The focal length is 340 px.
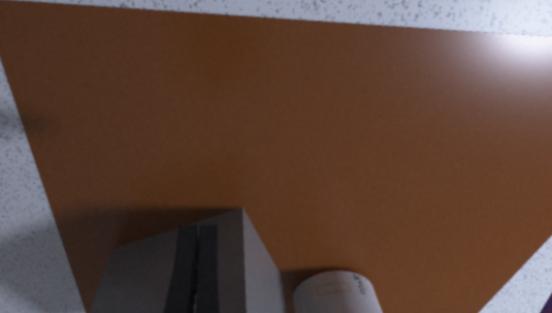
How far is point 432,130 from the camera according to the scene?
0.217m

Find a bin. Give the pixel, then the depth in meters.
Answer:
(143, 300), 0.195 meters

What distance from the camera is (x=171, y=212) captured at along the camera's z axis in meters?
0.231

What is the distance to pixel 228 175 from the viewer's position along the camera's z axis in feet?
0.718

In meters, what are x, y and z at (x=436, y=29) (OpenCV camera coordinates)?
(0.074, -0.060, 0.185)

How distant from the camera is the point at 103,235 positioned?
0.237 metres

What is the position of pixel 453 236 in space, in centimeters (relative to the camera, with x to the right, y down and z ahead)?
(12.6, 6.0, 27.1)

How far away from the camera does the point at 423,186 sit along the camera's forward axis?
0.791 ft

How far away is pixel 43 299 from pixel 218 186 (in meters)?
0.212

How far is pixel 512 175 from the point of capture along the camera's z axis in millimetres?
243

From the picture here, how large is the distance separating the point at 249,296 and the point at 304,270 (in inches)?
4.18

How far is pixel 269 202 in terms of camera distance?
23.6 cm

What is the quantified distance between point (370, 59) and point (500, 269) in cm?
21.9

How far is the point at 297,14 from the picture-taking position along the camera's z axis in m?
0.172
